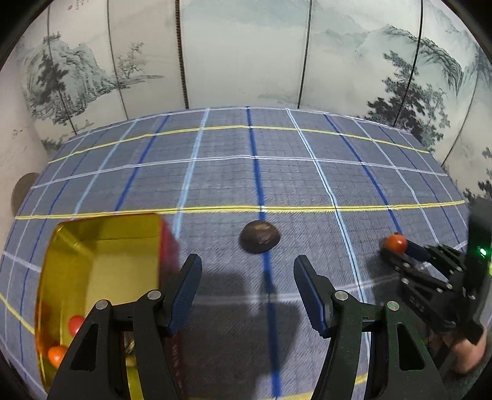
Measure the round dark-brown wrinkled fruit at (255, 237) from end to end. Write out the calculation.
Actual size ≈ 4.4 cm
Endpoints: (239, 243), (277, 230)
Size in pixels = √((277 − 239)² + (243 − 230)²) = 40 px
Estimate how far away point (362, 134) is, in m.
0.392
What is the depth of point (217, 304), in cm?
16.3
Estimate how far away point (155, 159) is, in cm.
30.0
